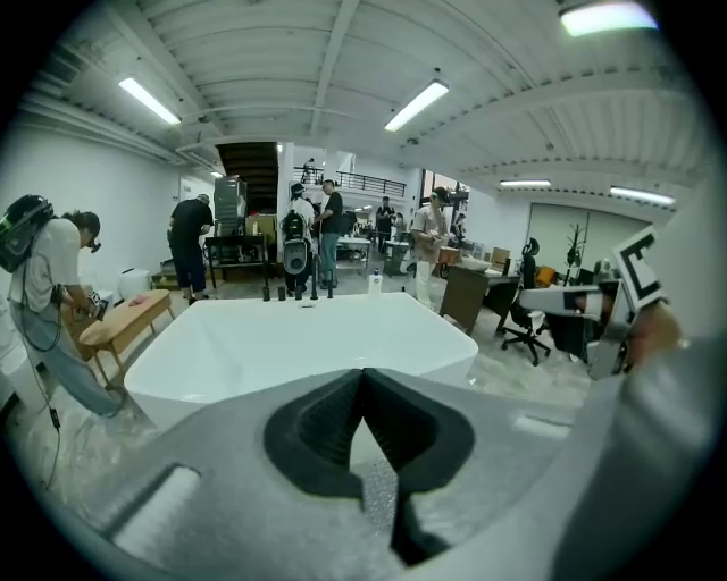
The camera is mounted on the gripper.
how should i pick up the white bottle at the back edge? grip it gently around the middle of its body and lift it straight up so it doesn't tip over.
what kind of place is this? a big indoor workshop or office space
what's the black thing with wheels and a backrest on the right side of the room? an office chair
What is the depth value of the tub located at x=301, y=338 in m? Maybe 0.77 meters.
